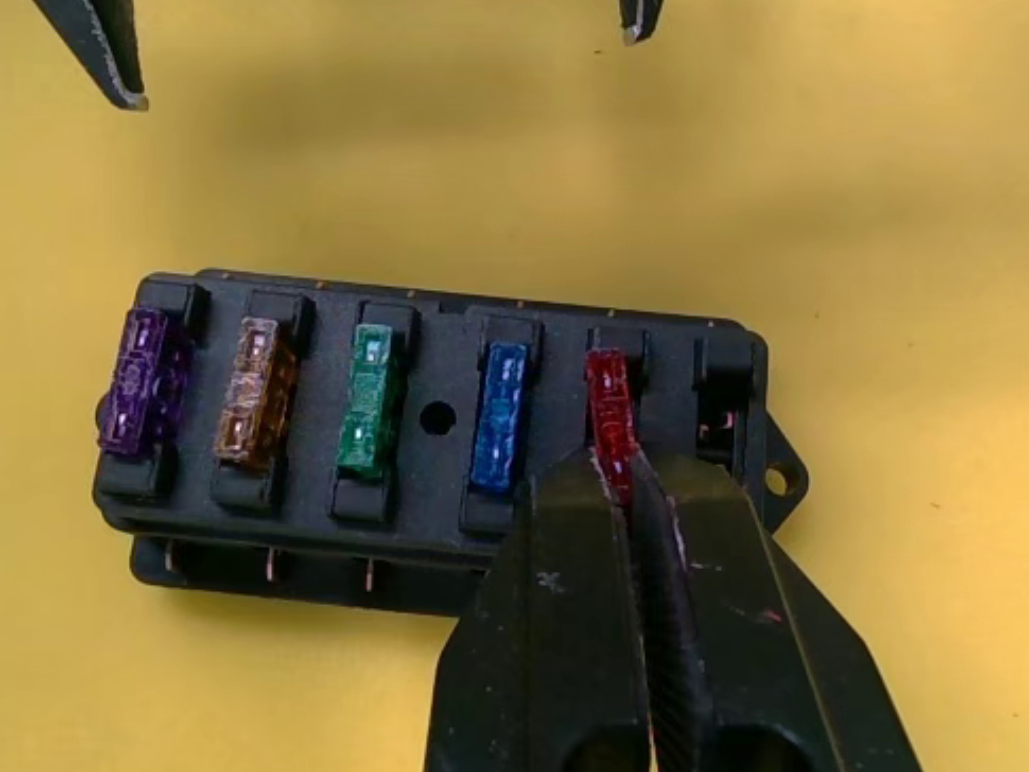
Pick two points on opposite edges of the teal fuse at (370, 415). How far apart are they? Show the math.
Real size ~ 2.0 cm
Edges: (362, 475), (383, 326)
Size in pixels = sqrt((383 - 362)**2 + (475 - 326)**2) = 150 px
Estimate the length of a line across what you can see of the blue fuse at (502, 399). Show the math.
Real size ~ 2.0 cm
Edges: (490, 493), (510, 344)
Size in pixels = sqrt((510 - 490)**2 + (493 - 344)**2) = 150 px
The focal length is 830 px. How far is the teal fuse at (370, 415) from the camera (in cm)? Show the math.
Distance from the camera = focal length * real size / size in pixels = 830 * 2.0 / 150 = 11.1 cm
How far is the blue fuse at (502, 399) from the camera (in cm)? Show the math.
Distance from the camera = focal length * real size / size in pixels = 830 * 2.0 / 150 = 11.1 cm
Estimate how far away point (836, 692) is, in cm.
6.2
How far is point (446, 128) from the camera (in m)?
0.152
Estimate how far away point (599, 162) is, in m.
0.151
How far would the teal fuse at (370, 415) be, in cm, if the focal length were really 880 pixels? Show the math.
Distance from the camera = focal length * real size / size in pixels = 880 * 2.0 / 150 = 11.7 cm
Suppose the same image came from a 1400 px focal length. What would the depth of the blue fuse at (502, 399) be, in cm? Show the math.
Distance from the camera = focal length * real size / size in pixels = 1400 * 2.0 / 150 = 18.7 cm
